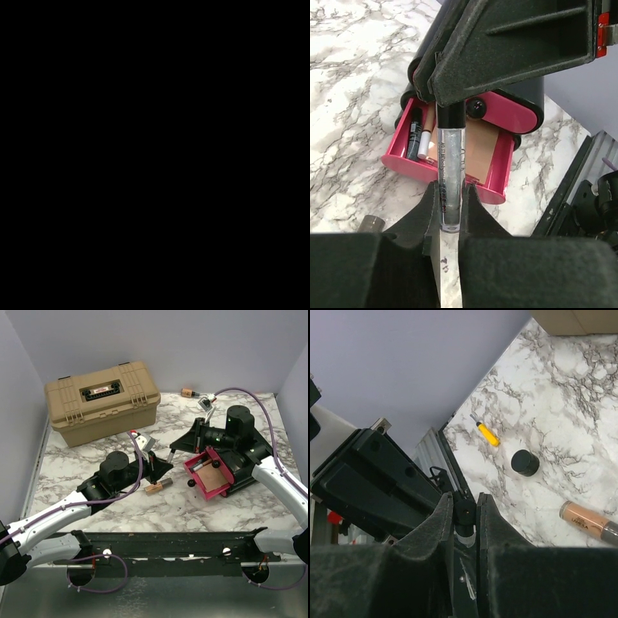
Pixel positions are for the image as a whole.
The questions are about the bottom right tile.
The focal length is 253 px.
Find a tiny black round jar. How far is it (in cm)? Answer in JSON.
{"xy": [525, 462], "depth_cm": 47.0}
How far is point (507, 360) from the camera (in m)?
0.66
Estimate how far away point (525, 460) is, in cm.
47.2
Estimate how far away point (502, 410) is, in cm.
61.0
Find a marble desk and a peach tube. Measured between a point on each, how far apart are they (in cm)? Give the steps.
Marble desk: pixel (609, 406), depth ≈ 42.4 cm
Peach tube: pixel (593, 523), depth ≈ 35.3 cm
Difference across the image ≈ 19.1 cm
Depth difference = 42.4 - 35.3 = 7.1 cm
Straight-line distance = √(difference across the image² + depth difference²) = √(19.1² + 7.1²) = 20.4 cm
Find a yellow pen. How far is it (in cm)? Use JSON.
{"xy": [487, 434], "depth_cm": 59.4}
